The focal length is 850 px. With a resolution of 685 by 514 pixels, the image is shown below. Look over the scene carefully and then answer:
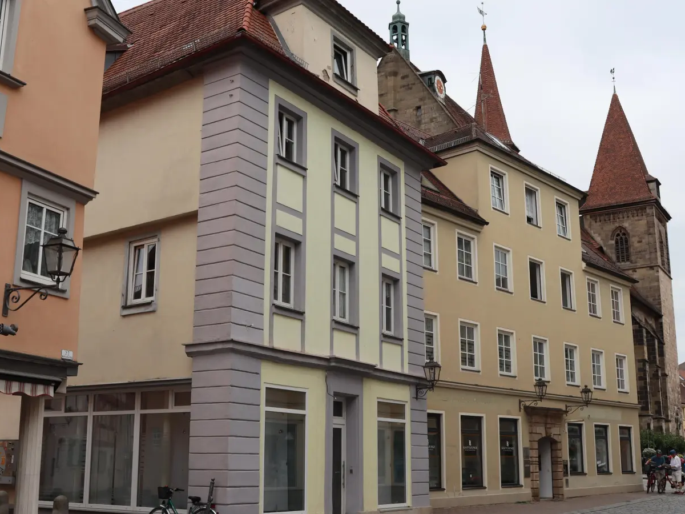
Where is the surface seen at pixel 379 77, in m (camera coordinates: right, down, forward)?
(1.53, -7.47, 35.33)

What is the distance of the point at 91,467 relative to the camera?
668 inches

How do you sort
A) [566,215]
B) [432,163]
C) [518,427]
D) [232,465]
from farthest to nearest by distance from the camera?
[566,215]
[518,427]
[432,163]
[232,465]

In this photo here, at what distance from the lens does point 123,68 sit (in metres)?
18.8

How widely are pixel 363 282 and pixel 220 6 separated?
22.5 feet

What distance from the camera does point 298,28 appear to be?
1808cm

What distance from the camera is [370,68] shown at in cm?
2057

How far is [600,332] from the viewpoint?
1297 inches

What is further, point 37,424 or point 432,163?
point 432,163

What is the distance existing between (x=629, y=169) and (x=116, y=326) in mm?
55652

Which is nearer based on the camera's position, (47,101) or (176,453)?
(47,101)

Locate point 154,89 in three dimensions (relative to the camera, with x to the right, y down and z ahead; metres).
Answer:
(-3.88, -3.46, 17.42)

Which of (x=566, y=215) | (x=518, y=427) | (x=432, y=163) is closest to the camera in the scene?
(x=432, y=163)

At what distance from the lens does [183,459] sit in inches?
611

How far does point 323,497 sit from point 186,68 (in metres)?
8.79

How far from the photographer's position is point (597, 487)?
30.9m

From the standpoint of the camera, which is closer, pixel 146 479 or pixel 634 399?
pixel 146 479

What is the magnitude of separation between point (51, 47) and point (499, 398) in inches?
717

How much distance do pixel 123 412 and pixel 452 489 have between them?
10.7 metres

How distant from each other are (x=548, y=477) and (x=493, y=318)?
6320 mm

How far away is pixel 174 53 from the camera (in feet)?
57.2

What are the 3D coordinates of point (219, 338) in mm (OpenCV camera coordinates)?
(-2164, 1441, 14868)

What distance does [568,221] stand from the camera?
31.7 meters
